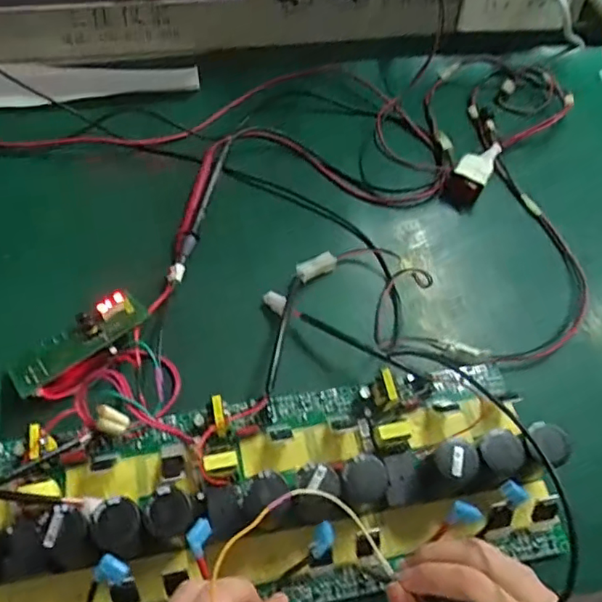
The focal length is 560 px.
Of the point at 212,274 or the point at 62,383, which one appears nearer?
the point at 62,383

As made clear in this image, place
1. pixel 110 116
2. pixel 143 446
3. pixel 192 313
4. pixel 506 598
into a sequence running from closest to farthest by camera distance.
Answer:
1. pixel 506 598
2. pixel 143 446
3. pixel 192 313
4. pixel 110 116

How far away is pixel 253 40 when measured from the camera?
1.845 ft

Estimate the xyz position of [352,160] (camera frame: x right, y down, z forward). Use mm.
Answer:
(50, -137, 546)

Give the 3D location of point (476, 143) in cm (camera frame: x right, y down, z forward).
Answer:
(17.4, -15.6, 56.3)

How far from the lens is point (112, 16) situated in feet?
1.764

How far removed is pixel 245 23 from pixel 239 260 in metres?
0.255

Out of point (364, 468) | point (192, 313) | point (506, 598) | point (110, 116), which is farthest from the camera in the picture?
point (110, 116)

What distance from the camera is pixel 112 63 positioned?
566mm

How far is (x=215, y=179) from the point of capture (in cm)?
49.9

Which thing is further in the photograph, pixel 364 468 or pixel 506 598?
pixel 364 468

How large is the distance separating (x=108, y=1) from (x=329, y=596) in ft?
1.790

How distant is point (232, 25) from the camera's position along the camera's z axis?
555 millimetres

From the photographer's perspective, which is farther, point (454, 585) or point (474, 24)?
point (474, 24)

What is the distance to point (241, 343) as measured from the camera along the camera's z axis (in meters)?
0.447

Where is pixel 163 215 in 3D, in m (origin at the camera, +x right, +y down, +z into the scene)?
(-0.133, -0.082, 0.532)

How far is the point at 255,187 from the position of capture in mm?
504

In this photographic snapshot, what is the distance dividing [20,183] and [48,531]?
0.341 m

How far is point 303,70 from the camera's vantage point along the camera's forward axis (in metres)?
0.589

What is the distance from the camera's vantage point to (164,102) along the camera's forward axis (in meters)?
0.575

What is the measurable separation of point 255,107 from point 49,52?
211mm

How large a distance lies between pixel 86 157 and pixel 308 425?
34.4 cm

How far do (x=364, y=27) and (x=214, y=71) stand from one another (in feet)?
0.522
